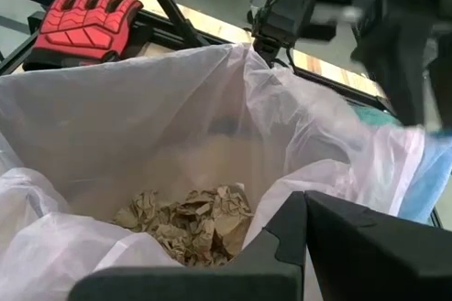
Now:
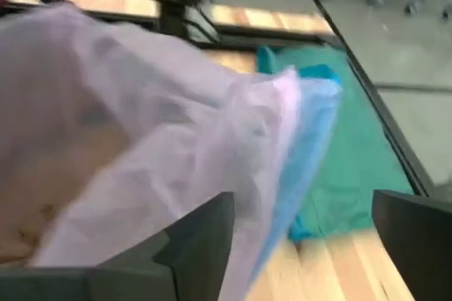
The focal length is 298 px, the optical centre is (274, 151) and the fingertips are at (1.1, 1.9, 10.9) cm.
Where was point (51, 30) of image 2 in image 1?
[231, 59]
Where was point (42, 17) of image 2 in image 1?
[229, 48]
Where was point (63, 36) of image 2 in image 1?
[239, 65]
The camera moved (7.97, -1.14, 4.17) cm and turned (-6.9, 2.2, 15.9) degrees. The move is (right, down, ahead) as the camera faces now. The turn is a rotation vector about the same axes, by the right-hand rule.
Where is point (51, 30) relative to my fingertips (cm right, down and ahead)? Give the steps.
In image 1: (231, 59)
Lens distortion: small
Without the rotation = (231, 59) rotated by (6.9, -2.2, -15.9) degrees = (187, 36)
Parallax in x = 187 − 51 = 136 px
Pixels from centre = 187 − 274 = -87 px
Depth = (focal length × move right − pixels from centre × move ahead) / parallax = (298 × 7.97 − (-87) × 4.17) / 136 = (2375.06 − (-362.79)) / 136 = 2737.85 / 136 = 20.1 cm
Right of the camera ≈ -15.2 cm
Down from the camera ≈ -8.3 cm
Offset = (right, down, depth) − fingertips = (-15.2, -8.3, 20.1) − (1.1, 1.9, 10.9) = (-16.3, -10.2, 9.2) cm
Between the fingers? no
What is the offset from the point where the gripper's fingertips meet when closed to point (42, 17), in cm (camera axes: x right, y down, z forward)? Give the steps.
In image 1: (229, 48)
Lens distortion: small
Without the rotation = (229, 48) rotated by (6.9, -2.2, -15.9) degrees = (182, 24)
Parallax in x = 182 − 42 = 140 px
Pixels from centre = 182 − 274 = -92 px
Depth = (focal length × move right − pixels from centre × move ahead) / parallax = (298 × 7.97 − (-92) × 4.17) / 140 = (2375.06 − (-383.64)) / 140 = 2758.7 / 140 = 19.7 cm
Right of the camera ≈ -15.5 cm
Down from the camera ≈ -9.0 cm
Offset = (right, down, depth) − fingertips = (-15.5, -9.0, 19.7) − (1.1, 1.9, 10.9) = (-16.6, -10.9, 8.8) cm
Between the fingers? no
